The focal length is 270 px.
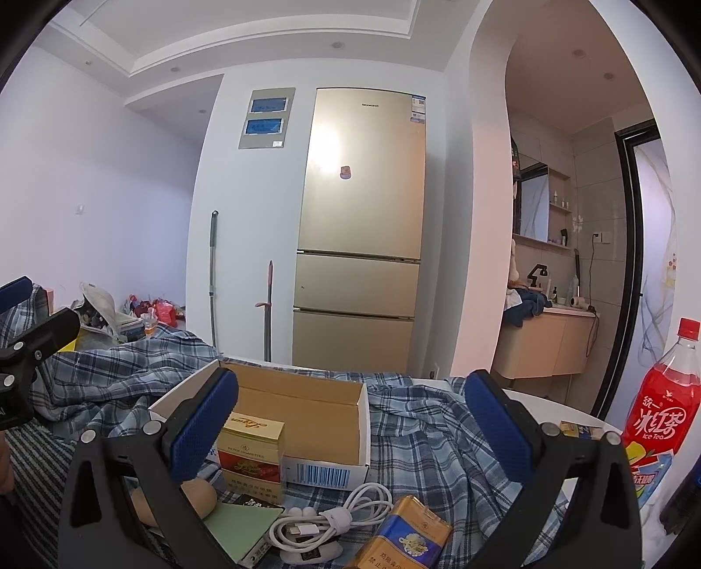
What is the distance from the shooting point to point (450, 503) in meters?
0.19

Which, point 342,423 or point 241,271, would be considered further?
point 241,271

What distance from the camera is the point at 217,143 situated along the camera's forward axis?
5.048 ft

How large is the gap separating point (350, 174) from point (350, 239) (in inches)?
11.07

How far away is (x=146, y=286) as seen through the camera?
2.53 metres

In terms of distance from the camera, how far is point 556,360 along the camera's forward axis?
121.5cm

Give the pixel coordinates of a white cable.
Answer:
(333,517)

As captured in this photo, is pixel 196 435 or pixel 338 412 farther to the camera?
pixel 338 412

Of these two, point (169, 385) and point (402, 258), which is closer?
point (169, 385)

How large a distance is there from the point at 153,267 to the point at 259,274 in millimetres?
2043

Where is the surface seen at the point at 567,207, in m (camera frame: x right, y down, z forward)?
(1.665, -0.648, 1.480)

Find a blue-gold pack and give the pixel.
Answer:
[408, 539]

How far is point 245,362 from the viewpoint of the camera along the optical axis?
0.48 meters

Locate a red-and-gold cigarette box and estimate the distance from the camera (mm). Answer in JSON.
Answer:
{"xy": [250, 455], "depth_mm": 175}

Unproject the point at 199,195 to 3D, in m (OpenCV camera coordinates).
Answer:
(-1.049, -0.677, 1.591)

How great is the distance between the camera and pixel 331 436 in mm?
301

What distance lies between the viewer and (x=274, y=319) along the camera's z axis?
66.02 inches

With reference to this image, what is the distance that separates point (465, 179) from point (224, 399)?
1.46 m

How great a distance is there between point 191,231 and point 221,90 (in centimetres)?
115.7

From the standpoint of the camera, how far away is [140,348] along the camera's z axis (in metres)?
0.36

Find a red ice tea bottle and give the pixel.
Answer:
[662, 412]

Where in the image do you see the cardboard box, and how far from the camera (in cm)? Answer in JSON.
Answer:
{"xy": [307, 420], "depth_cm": 33.0}
